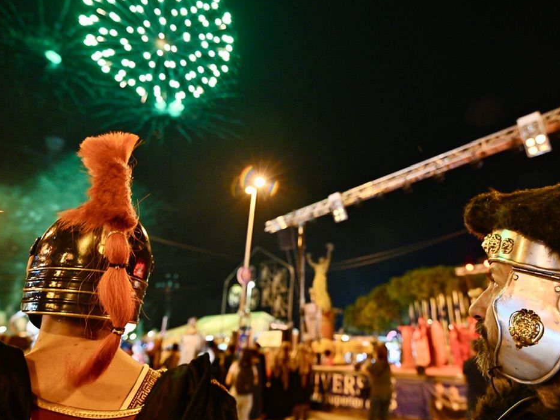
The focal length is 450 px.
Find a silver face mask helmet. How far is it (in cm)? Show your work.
Location: (530, 307)
Edge pixels: (524, 236), (536, 382)
Apparent size = sqrt((536 - 524)**2 + (382 - 236)**2) = 146 px
Physical size ~ 21.2 cm
Distance = focal length * physical size / apparent size = 450 * 21.2 / 146 = 65.3 cm
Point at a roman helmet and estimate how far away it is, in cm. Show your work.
Location: (95, 254)
Edge pixels: (74, 384), (113, 132)
Apparent size = sqrt((113 - 74)**2 + (384 - 132)**2) = 255 px
Physical size ~ 39.5 cm
Distance = focal length * physical size / apparent size = 450 * 39.5 / 255 = 69.7 cm
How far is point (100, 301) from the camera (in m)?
0.661
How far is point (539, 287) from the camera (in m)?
0.643
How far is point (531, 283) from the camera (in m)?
0.653
